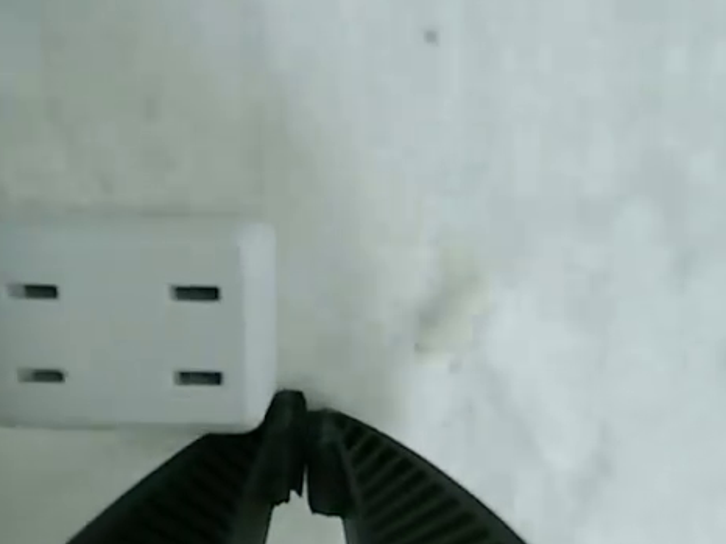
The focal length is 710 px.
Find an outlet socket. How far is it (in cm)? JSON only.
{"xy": [92, 329], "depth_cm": 12.0}
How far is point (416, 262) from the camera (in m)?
0.122
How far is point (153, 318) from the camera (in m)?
0.119
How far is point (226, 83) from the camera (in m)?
0.117
